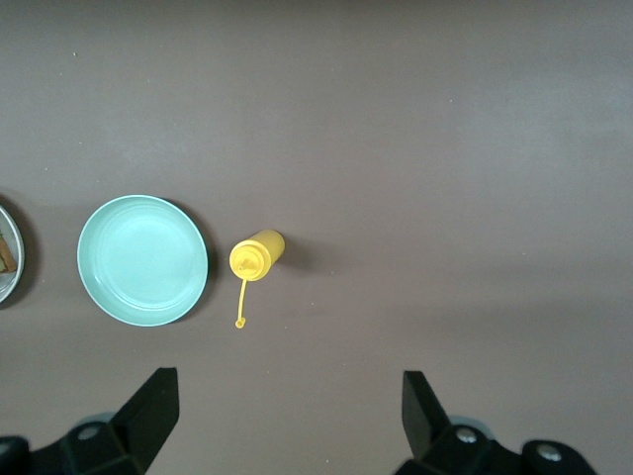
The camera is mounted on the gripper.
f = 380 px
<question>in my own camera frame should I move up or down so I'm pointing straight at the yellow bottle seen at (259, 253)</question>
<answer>up</answer>
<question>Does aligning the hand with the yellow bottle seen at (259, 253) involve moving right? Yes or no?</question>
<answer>no</answer>
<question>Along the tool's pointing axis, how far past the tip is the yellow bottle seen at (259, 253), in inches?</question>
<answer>11 in</answer>
